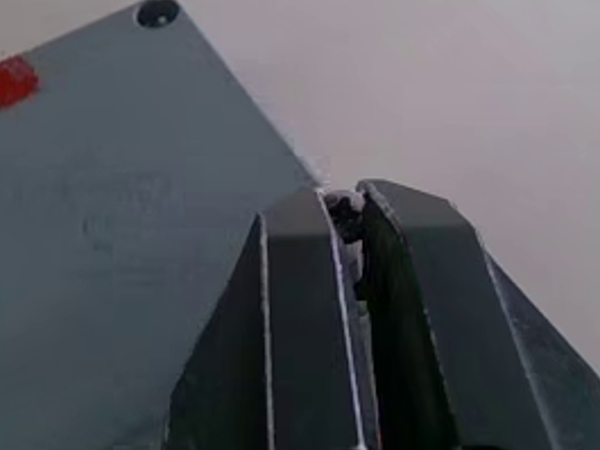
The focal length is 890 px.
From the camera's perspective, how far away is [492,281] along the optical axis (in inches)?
2.95

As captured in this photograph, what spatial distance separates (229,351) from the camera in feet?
0.230

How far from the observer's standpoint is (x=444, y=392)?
0.065 m

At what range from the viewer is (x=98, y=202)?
0.126 meters

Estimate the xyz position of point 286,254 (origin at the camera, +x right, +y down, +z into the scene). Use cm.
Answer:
(-0.1, 0.3, 8.0)

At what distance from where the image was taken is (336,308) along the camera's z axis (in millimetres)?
72

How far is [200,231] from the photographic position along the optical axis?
0.402 ft

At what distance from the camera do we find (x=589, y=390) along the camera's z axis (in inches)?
2.71

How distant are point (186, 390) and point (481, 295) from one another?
2.5cm

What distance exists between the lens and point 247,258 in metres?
0.084

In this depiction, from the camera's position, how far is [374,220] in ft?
0.315

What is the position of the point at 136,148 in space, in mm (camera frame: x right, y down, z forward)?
(-24, -12, 131)

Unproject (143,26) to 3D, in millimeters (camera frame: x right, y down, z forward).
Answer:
(-26, -34, 147)
